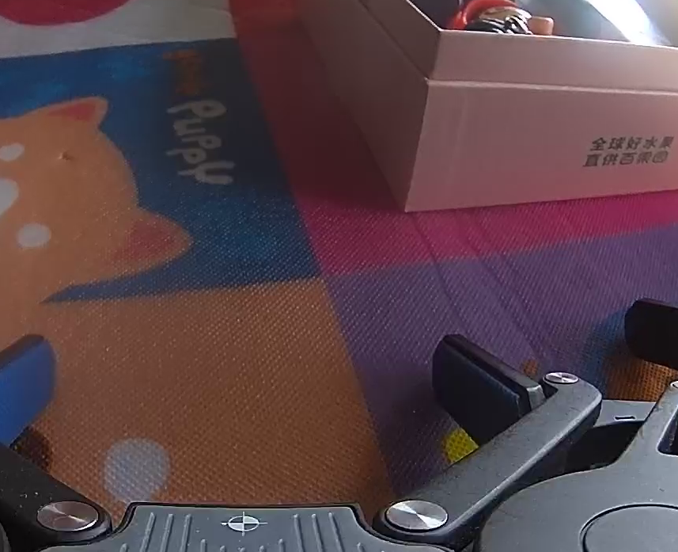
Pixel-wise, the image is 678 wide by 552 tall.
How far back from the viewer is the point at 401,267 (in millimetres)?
193

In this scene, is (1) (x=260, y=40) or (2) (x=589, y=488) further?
(1) (x=260, y=40)

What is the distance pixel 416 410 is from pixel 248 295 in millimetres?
61

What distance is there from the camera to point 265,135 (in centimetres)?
24.2

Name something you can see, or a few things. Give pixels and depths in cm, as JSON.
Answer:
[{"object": "mat", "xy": [160, 327], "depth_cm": 16.4}]

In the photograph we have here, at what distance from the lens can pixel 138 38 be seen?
308mm

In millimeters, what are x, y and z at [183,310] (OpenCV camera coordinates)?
(-45, 10, 170)

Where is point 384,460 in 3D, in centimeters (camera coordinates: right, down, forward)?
(1.2, 4.6, 14.2)

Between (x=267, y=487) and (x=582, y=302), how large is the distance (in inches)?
4.74

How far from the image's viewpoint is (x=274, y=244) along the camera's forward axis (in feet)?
0.640

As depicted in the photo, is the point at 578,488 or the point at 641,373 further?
the point at 641,373

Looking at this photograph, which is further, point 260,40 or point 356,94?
point 260,40

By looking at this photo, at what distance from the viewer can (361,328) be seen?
17.3cm

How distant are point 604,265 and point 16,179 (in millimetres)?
227

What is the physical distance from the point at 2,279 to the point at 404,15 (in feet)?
0.529

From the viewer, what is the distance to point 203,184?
213mm

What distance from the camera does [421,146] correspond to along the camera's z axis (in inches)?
7.55

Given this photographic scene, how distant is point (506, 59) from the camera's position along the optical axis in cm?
17.6
